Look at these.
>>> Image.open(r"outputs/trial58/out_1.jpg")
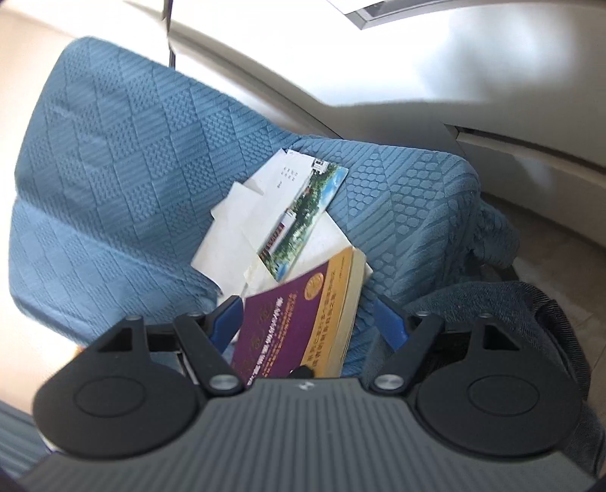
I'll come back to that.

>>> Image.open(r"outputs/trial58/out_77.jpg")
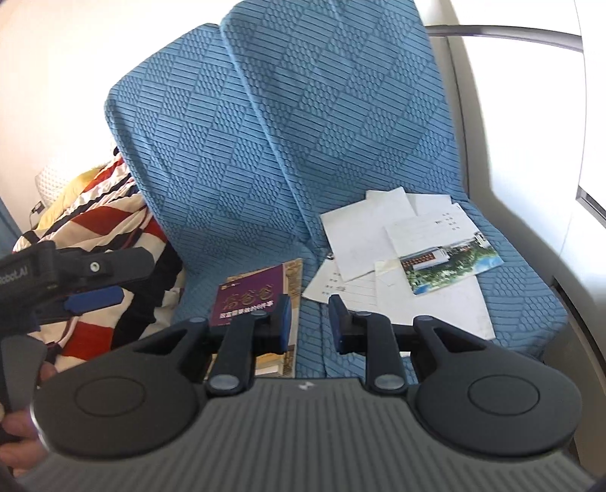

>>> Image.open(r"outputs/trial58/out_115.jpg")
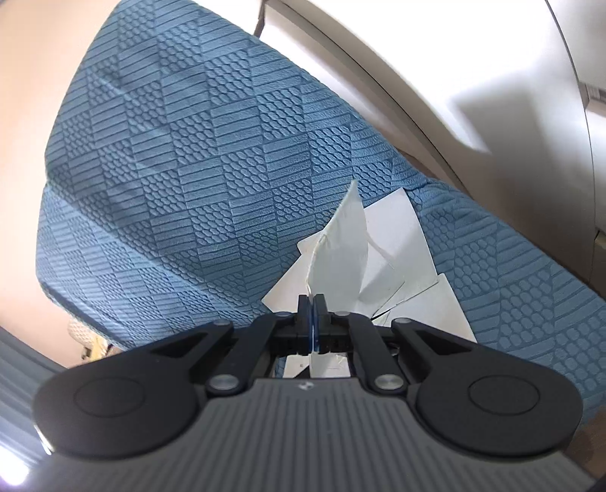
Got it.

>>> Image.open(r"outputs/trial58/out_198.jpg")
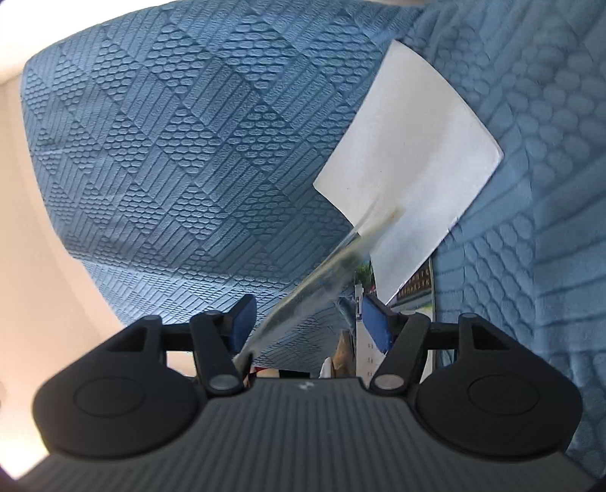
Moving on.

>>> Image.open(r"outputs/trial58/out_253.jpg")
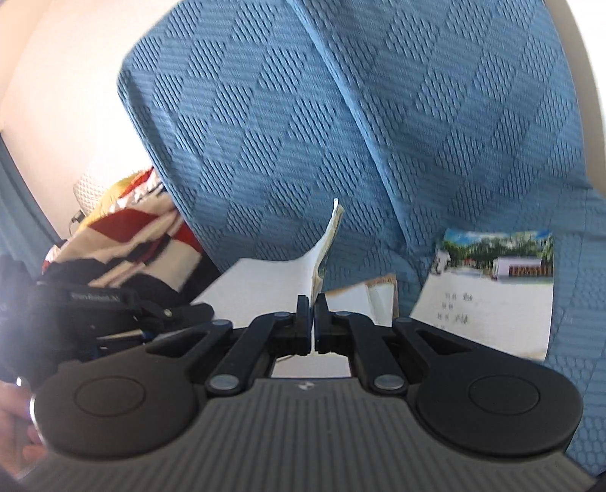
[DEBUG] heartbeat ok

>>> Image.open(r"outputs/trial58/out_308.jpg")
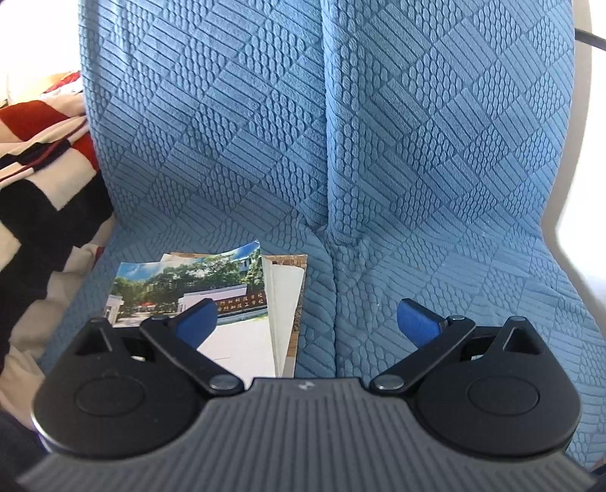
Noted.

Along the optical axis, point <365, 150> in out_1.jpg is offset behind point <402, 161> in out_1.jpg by 57mm.
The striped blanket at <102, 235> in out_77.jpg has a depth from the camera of 628mm.
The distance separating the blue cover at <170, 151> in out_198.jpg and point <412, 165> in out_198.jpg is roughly 241mm.
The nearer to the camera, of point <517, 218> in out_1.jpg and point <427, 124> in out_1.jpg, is point <427, 124> in out_1.jpg.
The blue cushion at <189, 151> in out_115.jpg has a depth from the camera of 330mm.
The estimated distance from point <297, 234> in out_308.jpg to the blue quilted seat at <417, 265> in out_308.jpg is 159mm.
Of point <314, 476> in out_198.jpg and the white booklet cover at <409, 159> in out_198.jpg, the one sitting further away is the white booklet cover at <409, 159> in out_198.jpg.
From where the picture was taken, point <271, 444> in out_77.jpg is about 39mm away.
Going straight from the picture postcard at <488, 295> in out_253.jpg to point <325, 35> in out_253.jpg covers 364mm.
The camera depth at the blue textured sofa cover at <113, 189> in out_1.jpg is 415mm.
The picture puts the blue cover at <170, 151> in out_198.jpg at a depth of 267mm.
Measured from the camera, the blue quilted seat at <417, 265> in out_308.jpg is 328mm away.
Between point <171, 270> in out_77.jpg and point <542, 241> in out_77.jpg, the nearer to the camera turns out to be point <542, 241> in out_77.jpg.
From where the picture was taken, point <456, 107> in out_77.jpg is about 550mm away.
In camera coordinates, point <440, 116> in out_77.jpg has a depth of 460mm.
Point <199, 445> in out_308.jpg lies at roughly 37mm from the camera.
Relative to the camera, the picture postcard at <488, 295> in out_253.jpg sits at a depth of 280mm.
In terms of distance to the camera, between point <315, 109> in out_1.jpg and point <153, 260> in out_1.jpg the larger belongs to point <315, 109> in out_1.jpg.
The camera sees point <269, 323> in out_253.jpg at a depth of 92mm.
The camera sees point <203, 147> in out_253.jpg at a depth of 417mm.
